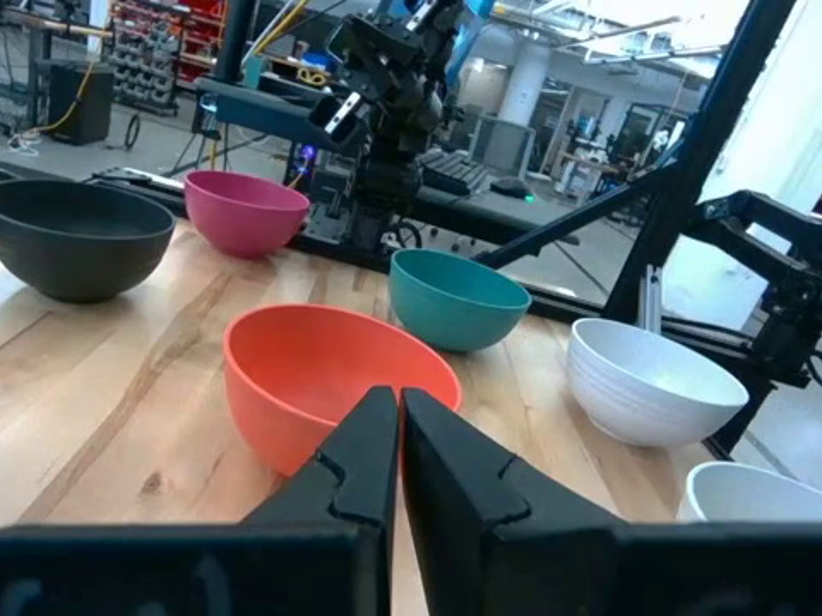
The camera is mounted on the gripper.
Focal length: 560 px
> From the wrist cam's point of view, where is the white bowl seen at [737, 493] relative to the gripper's aim, horizontally and vertically?
Right: 9.0 inches, then down: 6.5 inches
> Tool tip moves 30 inches along its heading. Still short of the teal-green bowl seen at [458, 310] afterwards?
No
> How far off are the gripper fingertips from the black bowl seen at [59, 257]?
15.0 inches
> Before grasping the teal-green bowl seen at [458, 310], does the gripper need to go left?
No
